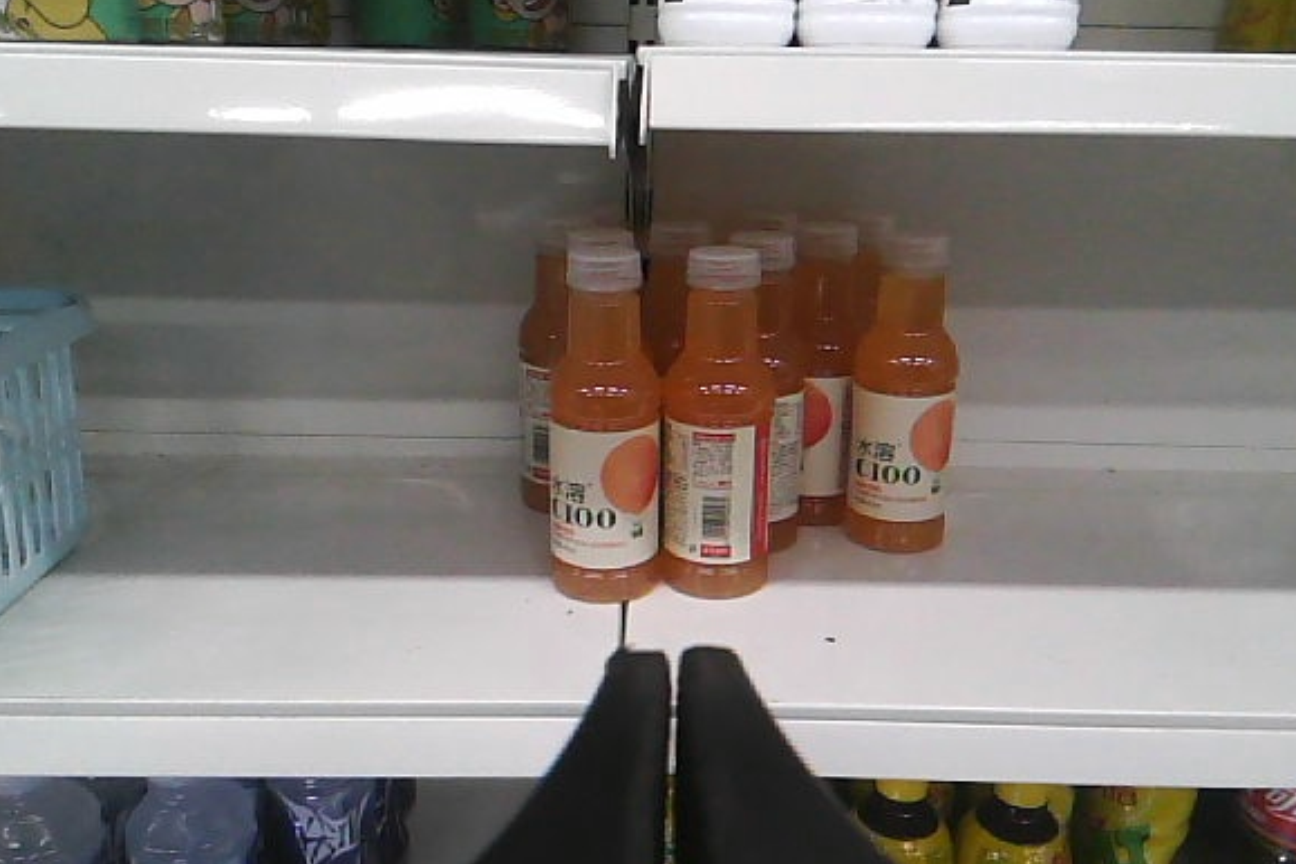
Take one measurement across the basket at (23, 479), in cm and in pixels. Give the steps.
Actual size: about 17.8 cm
Opposite edges: (23, 292), (23, 592)
Size in the image = 592 - 292 = 300 px
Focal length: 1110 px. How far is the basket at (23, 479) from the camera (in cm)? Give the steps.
Distance from the camera = focal length * actual size / size in the image = 1110 * 17.8 / 300 = 65.9 cm
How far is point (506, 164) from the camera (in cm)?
78.1
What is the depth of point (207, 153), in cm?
77.4
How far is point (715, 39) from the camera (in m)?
0.50
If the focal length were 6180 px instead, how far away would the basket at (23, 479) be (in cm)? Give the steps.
Distance from the camera = focal length * actual size / size in the image = 6180 * 17.8 / 300 = 366.7 cm
